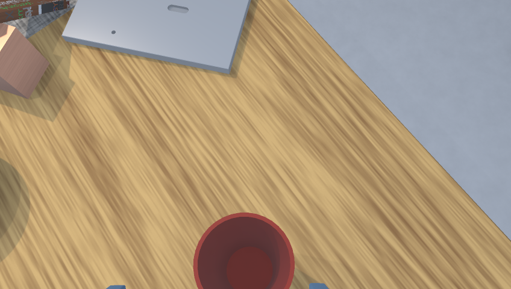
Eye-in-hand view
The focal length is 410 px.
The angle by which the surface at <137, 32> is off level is 0°.
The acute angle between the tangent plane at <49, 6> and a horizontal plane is 90°.
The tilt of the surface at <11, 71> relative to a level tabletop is 90°.
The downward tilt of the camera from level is 70°.
